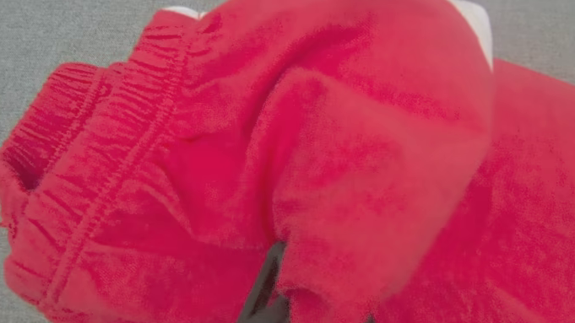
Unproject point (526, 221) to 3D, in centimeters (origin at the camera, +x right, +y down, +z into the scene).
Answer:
(8.5, 2.1, 14.3)

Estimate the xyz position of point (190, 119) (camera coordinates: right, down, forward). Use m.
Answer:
(-0.028, -0.012, 0.121)

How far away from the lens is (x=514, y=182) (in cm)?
14.8

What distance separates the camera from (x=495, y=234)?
5.57 inches

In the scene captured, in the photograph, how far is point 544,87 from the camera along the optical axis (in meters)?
0.170

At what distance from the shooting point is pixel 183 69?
130mm

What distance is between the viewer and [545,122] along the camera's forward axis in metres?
0.159

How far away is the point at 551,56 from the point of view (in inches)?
8.13

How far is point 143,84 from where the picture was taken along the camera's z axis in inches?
5.10

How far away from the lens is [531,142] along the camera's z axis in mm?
155

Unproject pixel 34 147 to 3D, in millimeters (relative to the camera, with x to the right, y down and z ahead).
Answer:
(-84, -5, 139)

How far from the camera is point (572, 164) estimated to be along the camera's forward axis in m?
0.151
